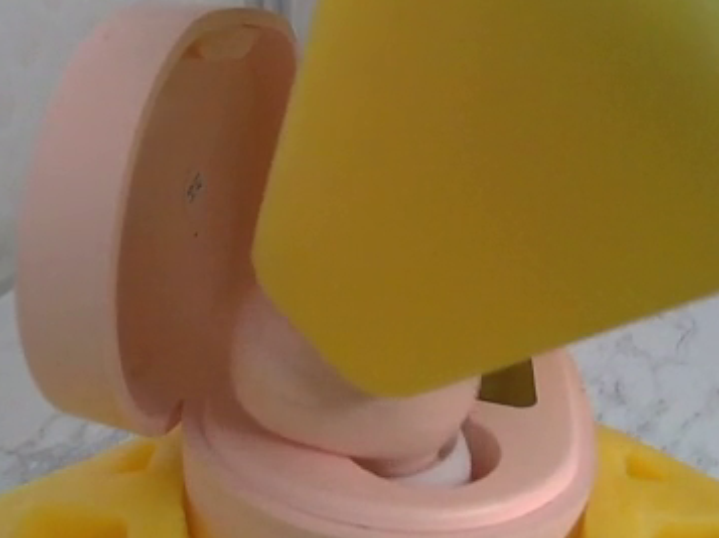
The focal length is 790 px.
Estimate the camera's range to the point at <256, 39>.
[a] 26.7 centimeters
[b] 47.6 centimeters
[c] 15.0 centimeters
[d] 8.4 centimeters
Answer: [d] 8.4 centimeters
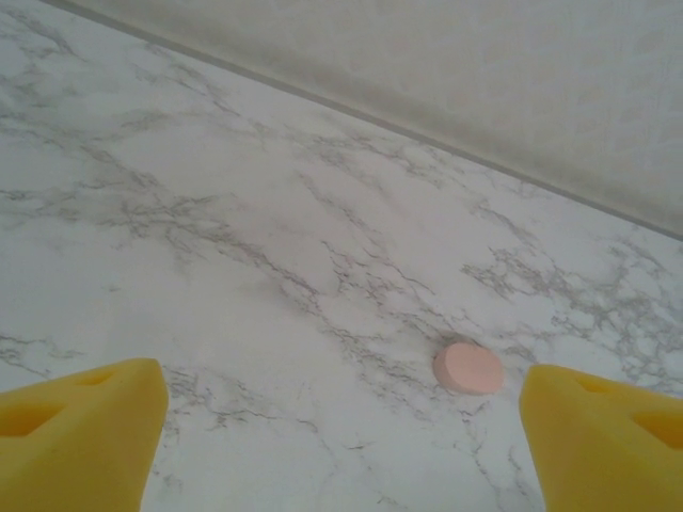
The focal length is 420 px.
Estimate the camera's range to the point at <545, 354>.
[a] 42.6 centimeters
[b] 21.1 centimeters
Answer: [a] 42.6 centimeters
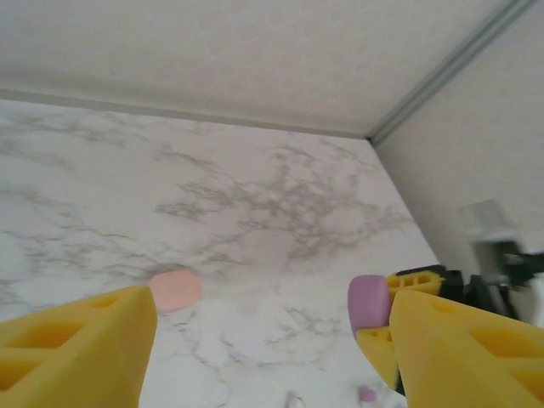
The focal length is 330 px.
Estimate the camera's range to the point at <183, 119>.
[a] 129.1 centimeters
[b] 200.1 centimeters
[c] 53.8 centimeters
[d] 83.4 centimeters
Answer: [c] 53.8 centimeters
